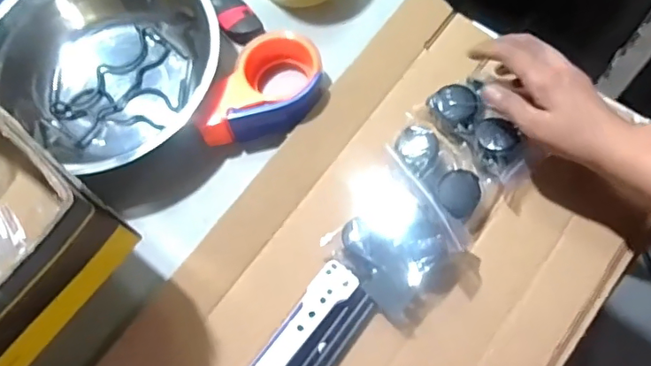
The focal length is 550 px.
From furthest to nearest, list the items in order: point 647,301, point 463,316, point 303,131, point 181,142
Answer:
point 647,301
point 181,142
point 303,131
point 463,316

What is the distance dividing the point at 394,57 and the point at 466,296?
0.856ft

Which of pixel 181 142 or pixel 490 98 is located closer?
pixel 490 98

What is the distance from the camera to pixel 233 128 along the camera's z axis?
0.54 meters

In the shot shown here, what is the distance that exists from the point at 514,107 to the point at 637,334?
3.512 ft

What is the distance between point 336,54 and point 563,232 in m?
0.30

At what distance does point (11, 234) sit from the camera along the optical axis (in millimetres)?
446

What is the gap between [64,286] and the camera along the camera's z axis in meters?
0.39

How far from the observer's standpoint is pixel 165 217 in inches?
21.47

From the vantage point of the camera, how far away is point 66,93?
0.61 meters

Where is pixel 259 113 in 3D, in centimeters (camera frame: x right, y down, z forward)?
(-6.6, -6.9, 54.2)

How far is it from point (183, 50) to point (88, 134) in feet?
0.46

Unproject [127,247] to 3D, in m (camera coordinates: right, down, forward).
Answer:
(-0.155, 0.050, 0.429)

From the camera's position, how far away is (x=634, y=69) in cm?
76.9

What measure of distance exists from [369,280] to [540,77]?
234 millimetres

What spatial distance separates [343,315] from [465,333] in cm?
11.3

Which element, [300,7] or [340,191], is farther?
[300,7]

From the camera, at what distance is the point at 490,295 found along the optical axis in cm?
50.9

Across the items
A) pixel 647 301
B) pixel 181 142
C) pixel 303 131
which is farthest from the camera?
pixel 647 301

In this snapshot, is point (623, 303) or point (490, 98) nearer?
point (490, 98)

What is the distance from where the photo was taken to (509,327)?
498mm

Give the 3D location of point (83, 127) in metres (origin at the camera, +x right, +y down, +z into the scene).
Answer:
(-0.263, -0.060, 0.592)

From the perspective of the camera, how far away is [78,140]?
23.12 inches
